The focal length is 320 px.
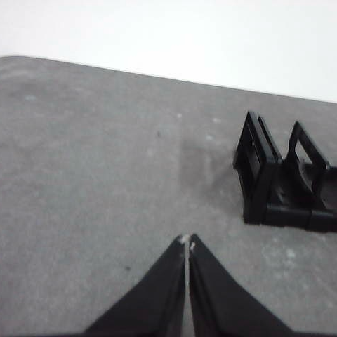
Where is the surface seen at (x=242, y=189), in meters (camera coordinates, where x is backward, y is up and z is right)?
(-0.372, -0.025, 0.087)

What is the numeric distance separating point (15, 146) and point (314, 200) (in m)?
0.347

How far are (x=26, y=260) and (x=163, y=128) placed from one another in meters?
0.286

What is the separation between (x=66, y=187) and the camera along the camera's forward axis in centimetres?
34.0

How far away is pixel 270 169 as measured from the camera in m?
0.288

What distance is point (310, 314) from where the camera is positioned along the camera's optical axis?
0.794ft

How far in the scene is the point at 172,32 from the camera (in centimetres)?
66.3

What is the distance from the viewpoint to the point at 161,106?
0.561 m

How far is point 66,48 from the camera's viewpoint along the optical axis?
0.695 m

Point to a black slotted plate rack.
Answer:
[322, 190]

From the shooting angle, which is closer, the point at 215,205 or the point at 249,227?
the point at 249,227

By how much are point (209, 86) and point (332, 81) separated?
0.275m

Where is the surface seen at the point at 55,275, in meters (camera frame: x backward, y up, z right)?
(-0.247, -0.081, -0.085)

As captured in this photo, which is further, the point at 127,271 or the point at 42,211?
the point at 42,211

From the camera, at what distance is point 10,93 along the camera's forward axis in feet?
1.733

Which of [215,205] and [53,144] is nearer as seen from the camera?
[215,205]

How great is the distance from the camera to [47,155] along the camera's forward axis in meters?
0.387

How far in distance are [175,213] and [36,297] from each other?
0.143 metres
